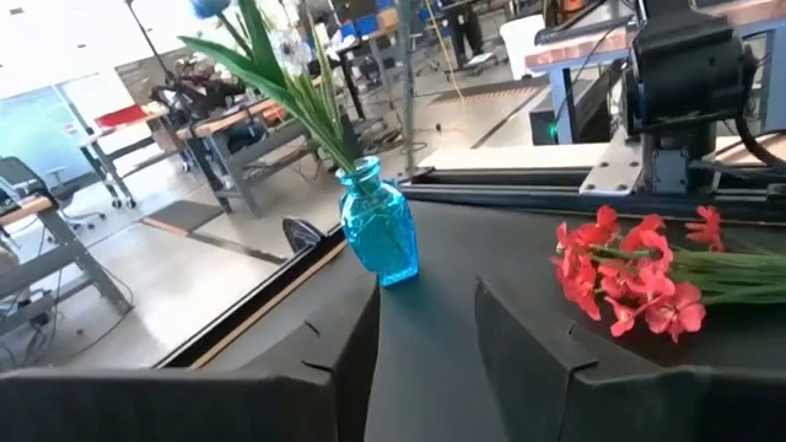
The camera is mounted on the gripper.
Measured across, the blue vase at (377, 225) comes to 6.6 centimeters.
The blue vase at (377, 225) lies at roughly 38.3 centimeters from the camera.
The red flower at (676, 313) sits 24.0 centimeters from the camera.
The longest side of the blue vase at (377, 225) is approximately 12.3 centimeters.
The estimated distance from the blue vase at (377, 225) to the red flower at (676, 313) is 24.2 centimeters.
